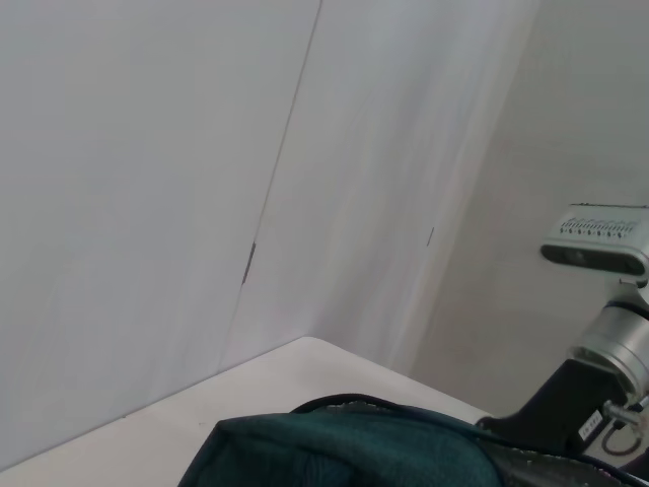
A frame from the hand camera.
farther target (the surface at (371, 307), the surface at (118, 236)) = The surface at (371, 307)
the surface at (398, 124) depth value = 32.7 inches
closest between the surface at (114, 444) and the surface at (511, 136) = The surface at (114, 444)
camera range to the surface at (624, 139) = 55.2 inches
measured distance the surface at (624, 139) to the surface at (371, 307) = 30.6 inches
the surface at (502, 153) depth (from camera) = 59.7 inches
